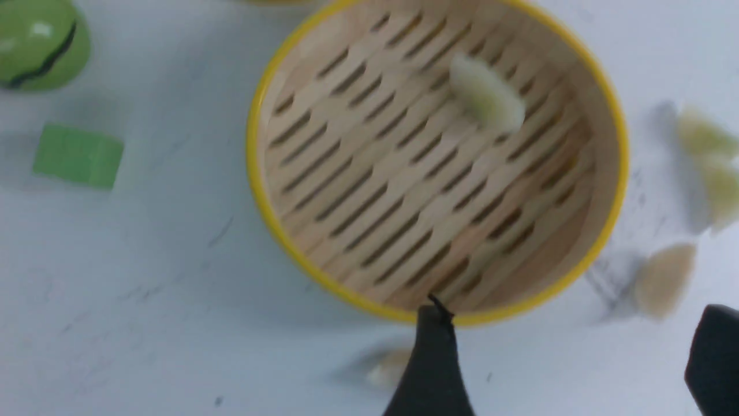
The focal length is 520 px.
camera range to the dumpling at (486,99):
344 mm
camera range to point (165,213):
355 mm
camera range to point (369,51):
348 mm
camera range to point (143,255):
351 mm
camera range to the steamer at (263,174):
313 mm
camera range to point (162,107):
366 mm
